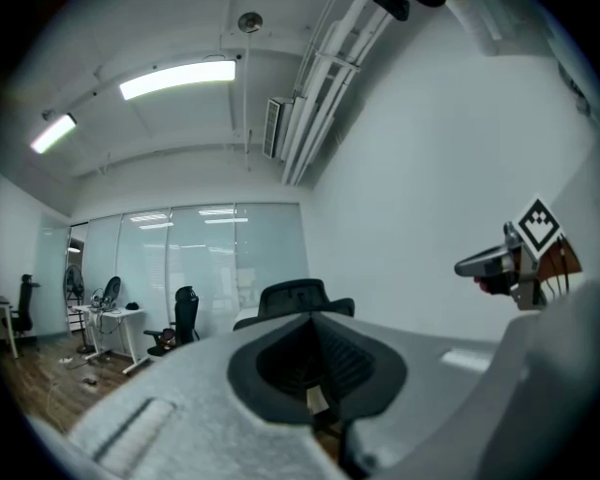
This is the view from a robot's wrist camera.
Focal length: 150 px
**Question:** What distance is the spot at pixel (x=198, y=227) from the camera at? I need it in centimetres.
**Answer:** The depth is 190 centimetres.

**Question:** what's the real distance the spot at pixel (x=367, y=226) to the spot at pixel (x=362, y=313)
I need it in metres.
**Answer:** I'd say 0.93 metres.

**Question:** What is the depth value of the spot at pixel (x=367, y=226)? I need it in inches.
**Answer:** Close to 52 inches.

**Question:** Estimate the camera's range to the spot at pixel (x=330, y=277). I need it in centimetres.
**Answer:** The camera is 208 centimetres from the spot at pixel (x=330, y=277).

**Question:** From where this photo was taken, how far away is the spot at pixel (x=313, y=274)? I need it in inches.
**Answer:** It's roughly 85 inches from the lens.

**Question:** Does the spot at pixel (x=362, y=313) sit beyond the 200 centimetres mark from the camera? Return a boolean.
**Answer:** false

